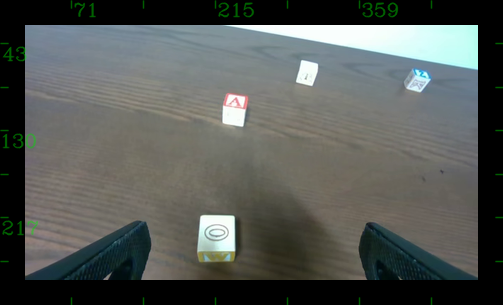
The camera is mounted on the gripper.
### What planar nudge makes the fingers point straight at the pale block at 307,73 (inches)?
right by 3.7; up by 0.8

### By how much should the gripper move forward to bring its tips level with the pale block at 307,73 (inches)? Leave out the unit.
13.5

